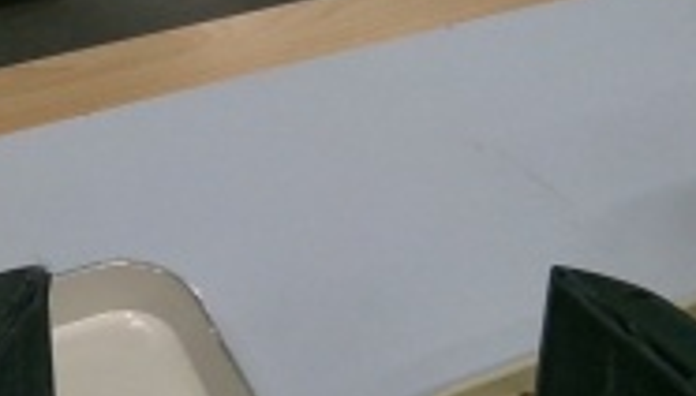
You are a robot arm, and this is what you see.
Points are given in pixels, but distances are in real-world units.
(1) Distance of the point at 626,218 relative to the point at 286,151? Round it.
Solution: 14cm
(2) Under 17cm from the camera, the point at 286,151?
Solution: No
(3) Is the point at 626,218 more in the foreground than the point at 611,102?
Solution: Yes
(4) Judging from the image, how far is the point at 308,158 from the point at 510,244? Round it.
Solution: 9cm
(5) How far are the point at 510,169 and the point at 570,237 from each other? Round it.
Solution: 4cm
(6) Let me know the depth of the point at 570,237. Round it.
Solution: 33cm
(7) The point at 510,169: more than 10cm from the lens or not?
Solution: Yes
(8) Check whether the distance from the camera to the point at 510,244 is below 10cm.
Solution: No
